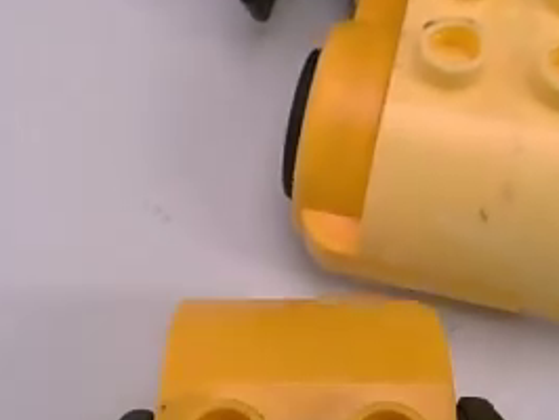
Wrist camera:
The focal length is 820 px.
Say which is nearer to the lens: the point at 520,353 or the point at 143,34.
point at 520,353
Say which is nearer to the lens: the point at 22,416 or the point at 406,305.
point at 406,305
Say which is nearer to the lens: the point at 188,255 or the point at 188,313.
point at 188,313
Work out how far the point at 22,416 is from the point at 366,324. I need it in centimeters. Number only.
6.8
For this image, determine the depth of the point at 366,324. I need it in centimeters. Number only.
9.7
